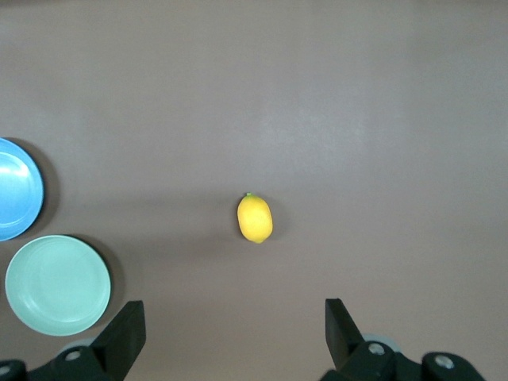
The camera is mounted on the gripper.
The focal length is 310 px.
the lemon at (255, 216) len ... 3.6 inches
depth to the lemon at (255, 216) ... 21.2 inches
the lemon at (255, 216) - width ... 2.3 inches
